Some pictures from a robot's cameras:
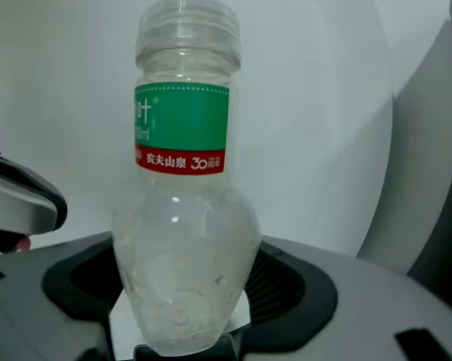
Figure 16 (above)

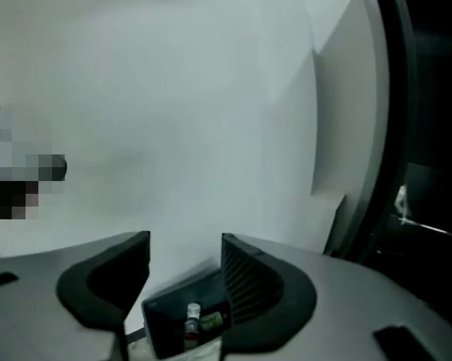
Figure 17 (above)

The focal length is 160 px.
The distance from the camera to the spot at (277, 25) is 365 millimeters.
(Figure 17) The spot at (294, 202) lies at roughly 610 millimeters from the camera.
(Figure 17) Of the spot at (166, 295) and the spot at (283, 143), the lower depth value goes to the spot at (166, 295).
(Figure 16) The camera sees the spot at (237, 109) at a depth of 243 millimeters.
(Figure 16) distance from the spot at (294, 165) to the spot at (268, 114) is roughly 135 millimeters
